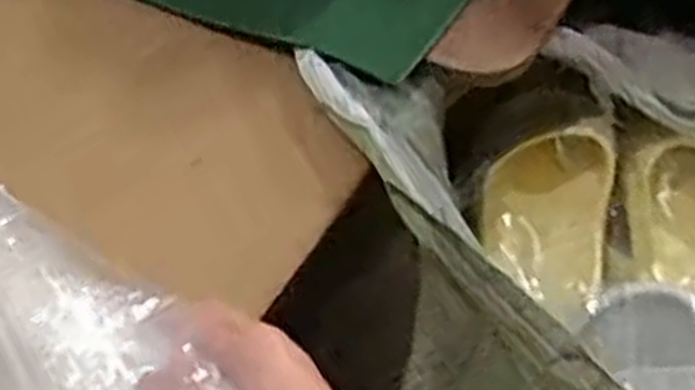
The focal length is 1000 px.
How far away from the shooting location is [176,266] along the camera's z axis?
57.8cm

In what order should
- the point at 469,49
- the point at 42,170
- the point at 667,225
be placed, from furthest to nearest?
the point at 667,225 > the point at 469,49 > the point at 42,170

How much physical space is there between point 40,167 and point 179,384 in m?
0.226

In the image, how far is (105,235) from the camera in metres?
0.594

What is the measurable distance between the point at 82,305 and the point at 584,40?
0.442 metres

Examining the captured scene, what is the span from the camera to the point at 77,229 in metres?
0.597

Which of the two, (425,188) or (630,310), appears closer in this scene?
(425,188)

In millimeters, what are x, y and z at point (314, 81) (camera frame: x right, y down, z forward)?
(-22, -74, 651)

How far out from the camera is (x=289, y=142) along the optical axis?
62.2 centimetres

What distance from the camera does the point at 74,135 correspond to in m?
0.636

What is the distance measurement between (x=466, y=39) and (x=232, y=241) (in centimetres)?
25.4

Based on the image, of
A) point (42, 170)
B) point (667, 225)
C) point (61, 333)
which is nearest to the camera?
point (61, 333)

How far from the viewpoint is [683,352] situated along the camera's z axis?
2.218 ft

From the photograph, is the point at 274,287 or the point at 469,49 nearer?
the point at 274,287

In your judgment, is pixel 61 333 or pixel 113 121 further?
pixel 113 121

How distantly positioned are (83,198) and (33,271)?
0.368 ft

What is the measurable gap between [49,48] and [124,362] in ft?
1.005

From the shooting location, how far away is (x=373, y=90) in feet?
2.175

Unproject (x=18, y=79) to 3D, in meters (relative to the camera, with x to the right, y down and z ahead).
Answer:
(-0.231, -0.081, 0.676)

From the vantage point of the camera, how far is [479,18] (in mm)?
737

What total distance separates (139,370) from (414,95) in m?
0.287

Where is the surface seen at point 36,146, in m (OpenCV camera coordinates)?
(-0.203, -0.031, 0.634)

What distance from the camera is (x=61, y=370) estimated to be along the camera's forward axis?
470mm
